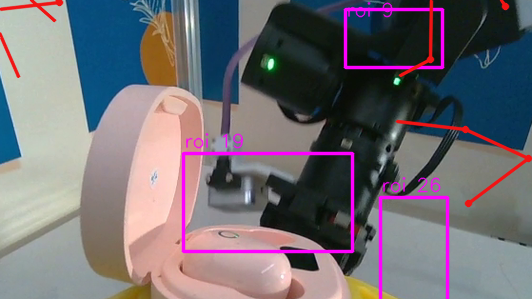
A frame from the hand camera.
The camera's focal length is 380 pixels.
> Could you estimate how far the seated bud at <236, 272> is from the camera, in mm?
approximately 66 millimetres
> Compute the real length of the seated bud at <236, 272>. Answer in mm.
approximately 21 millimetres
